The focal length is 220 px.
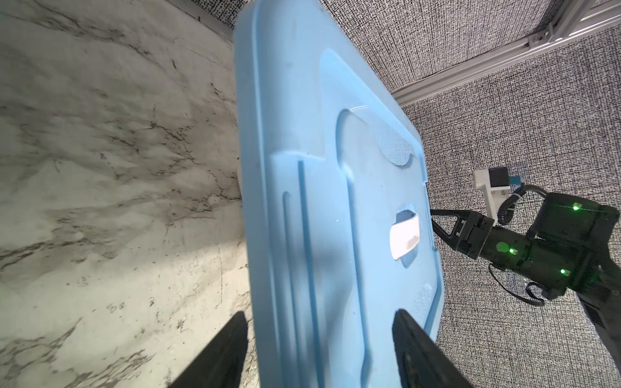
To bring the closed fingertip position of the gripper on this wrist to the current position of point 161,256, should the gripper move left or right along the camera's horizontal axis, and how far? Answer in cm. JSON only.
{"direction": "left", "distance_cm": 13.9}

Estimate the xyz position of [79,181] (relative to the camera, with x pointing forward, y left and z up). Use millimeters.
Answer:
(152, 169, 12)

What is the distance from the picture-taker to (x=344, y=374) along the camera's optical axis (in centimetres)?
8.9

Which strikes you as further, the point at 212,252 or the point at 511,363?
the point at 511,363

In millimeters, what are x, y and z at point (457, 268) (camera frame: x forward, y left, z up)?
(594, -377, -178)

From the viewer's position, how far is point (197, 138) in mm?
235

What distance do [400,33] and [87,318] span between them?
1.851 feet

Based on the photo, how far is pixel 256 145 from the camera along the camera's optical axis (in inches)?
2.77

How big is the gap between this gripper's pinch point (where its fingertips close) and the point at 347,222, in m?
0.046

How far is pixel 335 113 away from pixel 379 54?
0.452m

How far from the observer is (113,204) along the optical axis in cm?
16.7

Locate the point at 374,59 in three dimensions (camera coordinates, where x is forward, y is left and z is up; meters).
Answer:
(0.484, -0.122, 0.292)

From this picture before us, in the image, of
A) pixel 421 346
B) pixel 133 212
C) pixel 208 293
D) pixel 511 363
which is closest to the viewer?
pixel 421 346

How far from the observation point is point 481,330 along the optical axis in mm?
574

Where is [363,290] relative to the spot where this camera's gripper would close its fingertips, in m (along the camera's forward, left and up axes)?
(0.023, -0.024, 0.005)

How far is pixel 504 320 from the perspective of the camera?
547 mm

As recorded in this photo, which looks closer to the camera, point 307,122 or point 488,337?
point 307,122

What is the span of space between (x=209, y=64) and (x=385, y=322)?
31.4 centimetres

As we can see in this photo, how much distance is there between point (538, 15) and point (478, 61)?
0.116 metres

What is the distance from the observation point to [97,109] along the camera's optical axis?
0.554 feet

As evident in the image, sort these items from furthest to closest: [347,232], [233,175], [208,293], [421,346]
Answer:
[233,175], [208,293], [347,232], [421,346]

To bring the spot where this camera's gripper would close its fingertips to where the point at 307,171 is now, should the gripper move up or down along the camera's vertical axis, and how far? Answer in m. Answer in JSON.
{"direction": "up", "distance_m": 0.061}

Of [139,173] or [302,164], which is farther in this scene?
[139,173]

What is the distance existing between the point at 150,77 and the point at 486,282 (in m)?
0.759

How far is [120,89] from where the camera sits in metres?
0.184

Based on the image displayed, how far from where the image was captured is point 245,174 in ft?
0.237

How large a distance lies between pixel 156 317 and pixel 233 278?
7.6 centimetres
